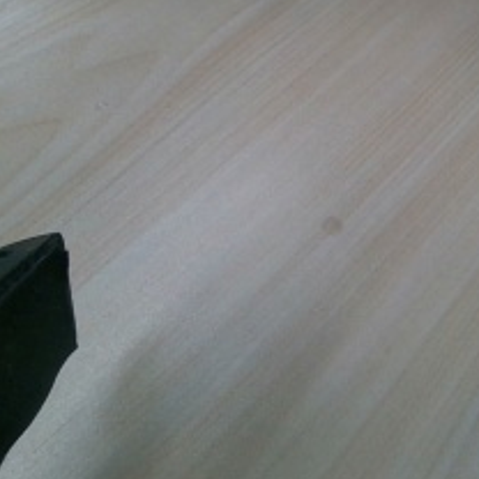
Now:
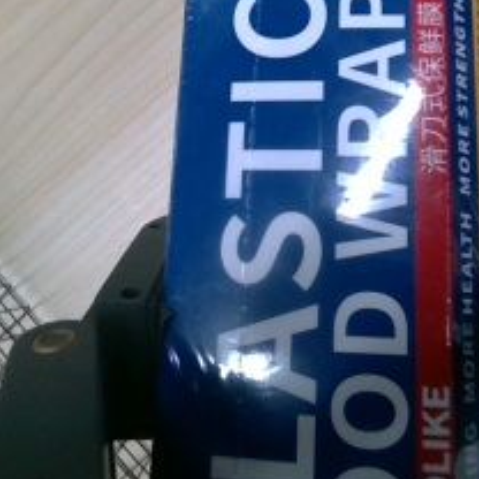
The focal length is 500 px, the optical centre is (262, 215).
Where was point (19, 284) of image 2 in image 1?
out of view
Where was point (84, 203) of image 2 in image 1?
out of view
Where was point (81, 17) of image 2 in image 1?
out of view
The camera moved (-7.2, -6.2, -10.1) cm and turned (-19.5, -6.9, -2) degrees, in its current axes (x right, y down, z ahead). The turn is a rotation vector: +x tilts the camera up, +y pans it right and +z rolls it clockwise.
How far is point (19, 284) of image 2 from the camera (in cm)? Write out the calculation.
Same point in image 1: out of view, so can't triangulate
Depth by eye ≈ 24.2 cm
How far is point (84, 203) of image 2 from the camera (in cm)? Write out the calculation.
Same point in image 1: out of view, so can't triangulate
Depth by eye ≈ 24.5 cm
